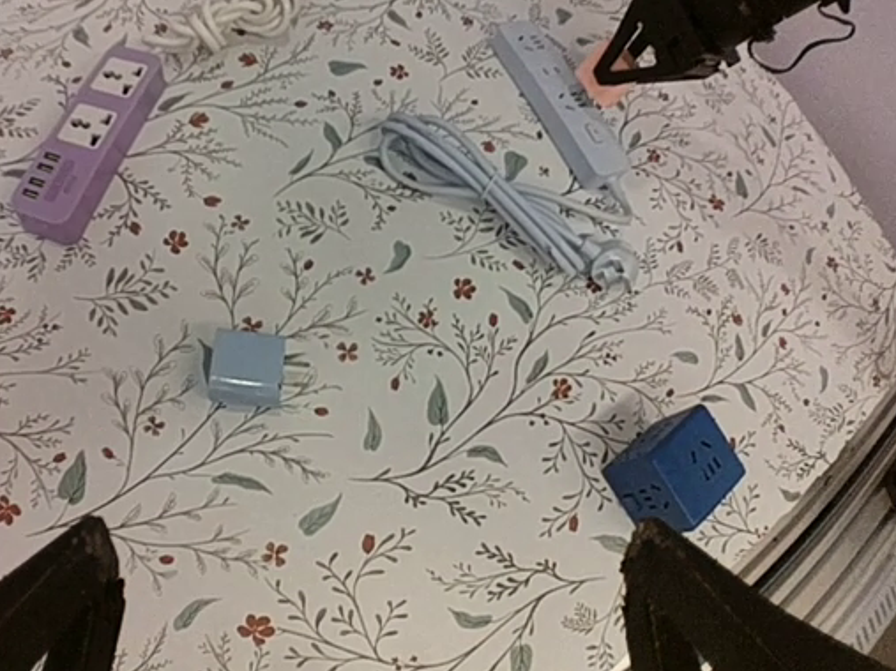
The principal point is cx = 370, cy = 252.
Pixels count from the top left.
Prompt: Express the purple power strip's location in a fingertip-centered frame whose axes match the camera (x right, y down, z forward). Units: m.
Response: [-0.200, -0.105, 0.274]

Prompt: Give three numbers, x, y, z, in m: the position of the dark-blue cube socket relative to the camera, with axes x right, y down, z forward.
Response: [0.184, 0.129, 0.310]

